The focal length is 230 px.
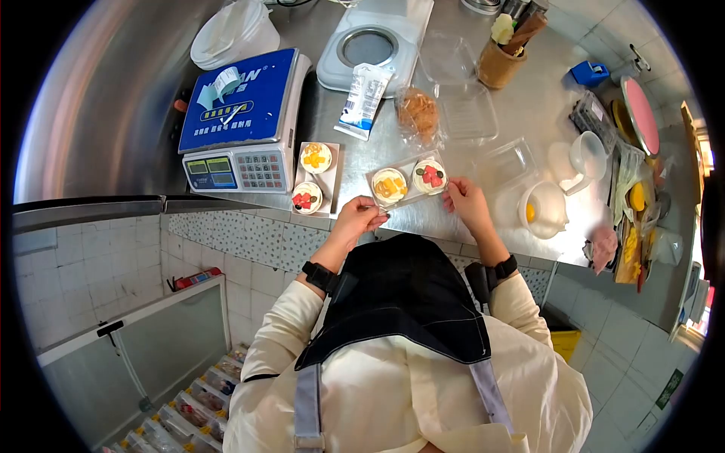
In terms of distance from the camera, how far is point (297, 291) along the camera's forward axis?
361mm

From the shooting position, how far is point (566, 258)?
0.45m

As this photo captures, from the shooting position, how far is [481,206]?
37.4 centimetres

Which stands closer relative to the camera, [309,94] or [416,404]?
[416,404]

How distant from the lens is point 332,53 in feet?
1.37

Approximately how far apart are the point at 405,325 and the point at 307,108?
525 mm

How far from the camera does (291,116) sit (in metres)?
0.41

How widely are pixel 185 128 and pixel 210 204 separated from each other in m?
0.24

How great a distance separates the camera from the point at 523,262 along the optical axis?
3.710 ft

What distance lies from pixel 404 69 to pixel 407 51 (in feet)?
0.17

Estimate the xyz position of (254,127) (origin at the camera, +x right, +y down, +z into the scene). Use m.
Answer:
(-0.219, -0.197, 0.384)

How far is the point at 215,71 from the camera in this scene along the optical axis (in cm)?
39.0

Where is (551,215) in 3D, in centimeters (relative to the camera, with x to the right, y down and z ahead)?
(41.9, -3.0, 40.4)

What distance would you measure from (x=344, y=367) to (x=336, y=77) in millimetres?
511

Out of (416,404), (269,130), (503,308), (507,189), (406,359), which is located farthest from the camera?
(507,189)

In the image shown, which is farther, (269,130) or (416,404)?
(269,130)

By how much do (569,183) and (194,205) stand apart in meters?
1.06

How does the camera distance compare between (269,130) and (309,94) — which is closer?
(269,130)

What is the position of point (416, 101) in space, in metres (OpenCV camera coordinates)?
(0.098, -0.250, 0.400)

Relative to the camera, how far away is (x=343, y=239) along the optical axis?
15.90 inches

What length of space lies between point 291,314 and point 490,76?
0.62 metres

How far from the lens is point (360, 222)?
0.42 meters

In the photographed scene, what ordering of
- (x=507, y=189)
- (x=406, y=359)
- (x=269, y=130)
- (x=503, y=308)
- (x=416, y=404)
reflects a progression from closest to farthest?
(x=416, y=404) < (x=406, y=359) < (x=503, y=308) < (x=269, y=130) < (x=507, y=189)
